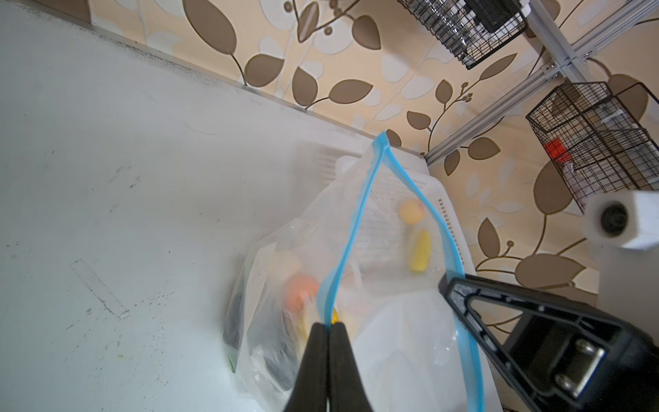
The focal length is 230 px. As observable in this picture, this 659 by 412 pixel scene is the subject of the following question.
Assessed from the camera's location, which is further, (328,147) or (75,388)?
(328,147)

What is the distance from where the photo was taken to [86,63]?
1.258 ft

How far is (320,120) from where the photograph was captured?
63.1 centimetres

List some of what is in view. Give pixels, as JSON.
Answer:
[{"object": "zipper", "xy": [357, 221]}]

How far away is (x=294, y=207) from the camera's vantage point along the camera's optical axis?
0.48 meters

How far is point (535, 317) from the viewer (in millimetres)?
150

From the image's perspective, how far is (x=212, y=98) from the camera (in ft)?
1.58

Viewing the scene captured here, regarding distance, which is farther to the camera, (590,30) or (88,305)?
(590,30)

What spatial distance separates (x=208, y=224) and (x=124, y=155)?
160 mm

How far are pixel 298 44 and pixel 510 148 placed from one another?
648 mm

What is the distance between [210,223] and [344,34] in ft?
1.47

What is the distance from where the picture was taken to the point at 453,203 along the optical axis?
2.626 ft

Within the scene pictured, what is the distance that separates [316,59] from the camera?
0.53 metres

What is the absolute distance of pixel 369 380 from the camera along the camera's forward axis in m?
0.29

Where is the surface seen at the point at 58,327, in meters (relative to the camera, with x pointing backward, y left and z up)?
(-0.257, 0.304, -0.127)

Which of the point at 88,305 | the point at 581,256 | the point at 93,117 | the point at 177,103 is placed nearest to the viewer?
the point at 88,305

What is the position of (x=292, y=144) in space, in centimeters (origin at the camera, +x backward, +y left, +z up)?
(-54.7, 8.6, 13.8)

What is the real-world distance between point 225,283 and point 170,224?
0.12 metres
